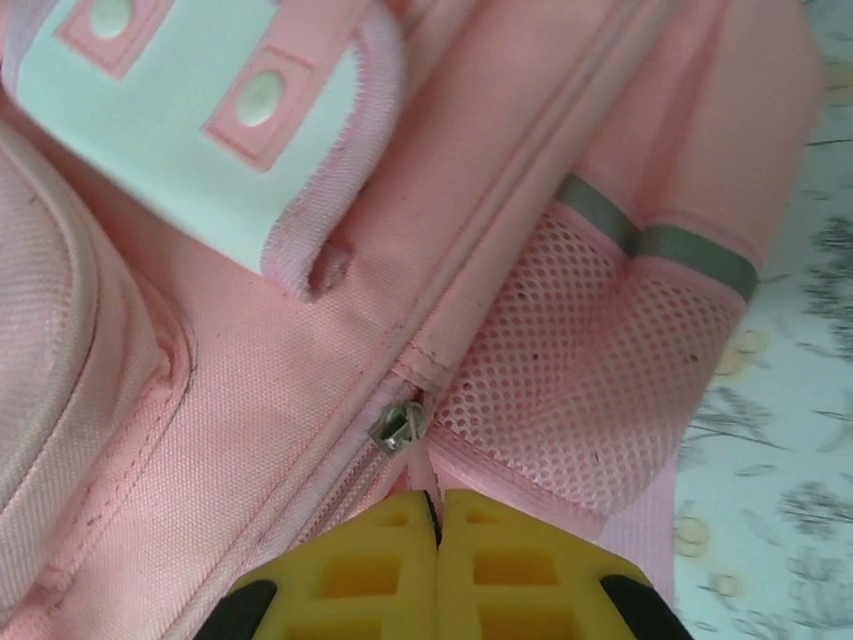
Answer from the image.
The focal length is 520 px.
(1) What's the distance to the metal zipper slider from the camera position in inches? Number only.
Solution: 4.3
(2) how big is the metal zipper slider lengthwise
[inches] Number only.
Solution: 0.5
